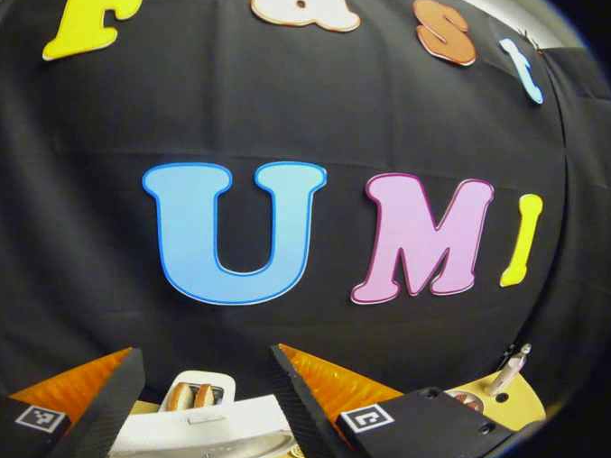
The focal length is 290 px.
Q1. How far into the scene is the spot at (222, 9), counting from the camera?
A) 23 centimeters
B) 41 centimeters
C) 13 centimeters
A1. B

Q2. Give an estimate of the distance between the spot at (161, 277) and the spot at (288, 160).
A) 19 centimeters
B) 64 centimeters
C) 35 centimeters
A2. C

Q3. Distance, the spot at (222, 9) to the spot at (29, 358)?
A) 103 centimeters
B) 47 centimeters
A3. A

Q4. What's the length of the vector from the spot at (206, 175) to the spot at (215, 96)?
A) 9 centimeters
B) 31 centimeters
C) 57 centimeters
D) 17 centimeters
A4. D

